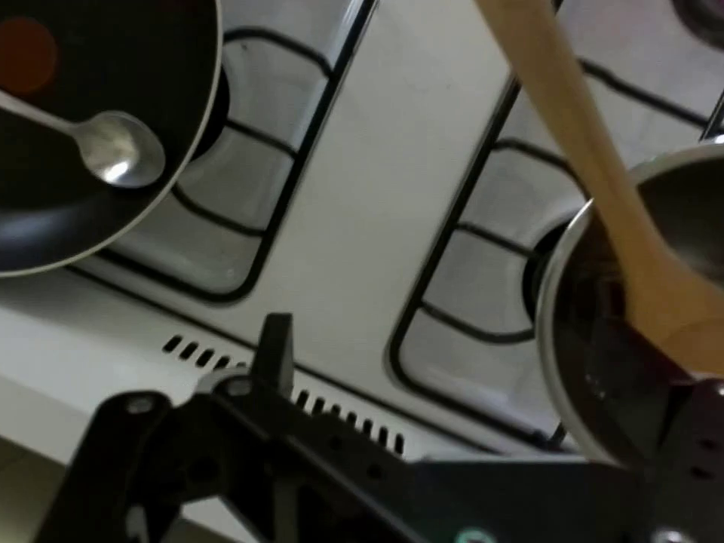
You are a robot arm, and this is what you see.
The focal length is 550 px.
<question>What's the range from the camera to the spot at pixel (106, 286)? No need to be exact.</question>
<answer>37 centimeters.</answer>
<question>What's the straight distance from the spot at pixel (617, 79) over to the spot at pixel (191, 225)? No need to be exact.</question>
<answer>30 centimeters.</answer>
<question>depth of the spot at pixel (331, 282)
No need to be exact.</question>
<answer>37 centimeters.</answer>
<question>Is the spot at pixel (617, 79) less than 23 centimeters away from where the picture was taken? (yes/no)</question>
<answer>No.</answer>
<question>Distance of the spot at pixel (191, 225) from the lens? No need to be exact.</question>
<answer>37 centimeters.</answer>
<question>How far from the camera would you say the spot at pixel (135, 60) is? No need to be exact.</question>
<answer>33 centimeters.</answer>
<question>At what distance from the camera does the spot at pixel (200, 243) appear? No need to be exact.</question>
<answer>37 centimeters.</answer>
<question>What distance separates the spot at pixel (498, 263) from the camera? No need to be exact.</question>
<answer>38 centimeters.</answer>
